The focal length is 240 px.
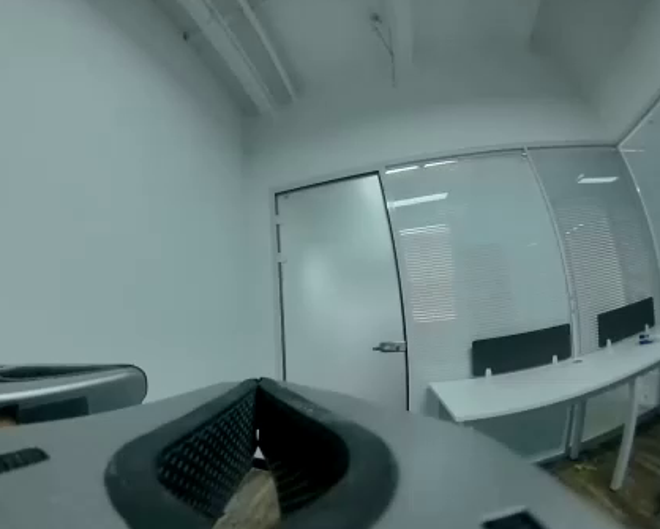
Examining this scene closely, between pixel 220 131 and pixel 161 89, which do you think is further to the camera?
pixel 220 131

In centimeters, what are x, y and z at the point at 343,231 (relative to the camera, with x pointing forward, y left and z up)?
(183.0, -10.5, 24.9)

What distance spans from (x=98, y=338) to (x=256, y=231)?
146.2cm

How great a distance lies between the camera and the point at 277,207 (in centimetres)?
196.5

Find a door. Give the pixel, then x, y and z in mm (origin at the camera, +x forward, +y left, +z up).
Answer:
[337, 303], at (1732, -55, -282)

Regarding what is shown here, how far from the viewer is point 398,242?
1727 millimetres

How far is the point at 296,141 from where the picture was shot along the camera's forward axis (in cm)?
204.3

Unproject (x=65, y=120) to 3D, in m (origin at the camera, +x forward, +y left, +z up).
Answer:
(0.471, 0.990, 0.592)

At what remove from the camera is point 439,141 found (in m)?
1.81

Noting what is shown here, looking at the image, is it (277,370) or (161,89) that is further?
(277,370)

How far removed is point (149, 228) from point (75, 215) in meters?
0.38

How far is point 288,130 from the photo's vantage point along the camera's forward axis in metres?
2.09

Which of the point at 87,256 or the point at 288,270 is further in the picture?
the point at 288,270

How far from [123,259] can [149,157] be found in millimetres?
593

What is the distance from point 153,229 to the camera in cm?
94.6

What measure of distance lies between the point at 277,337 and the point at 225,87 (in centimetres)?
239.8

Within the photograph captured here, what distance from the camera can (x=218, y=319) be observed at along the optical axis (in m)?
1.37

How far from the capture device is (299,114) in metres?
2.10
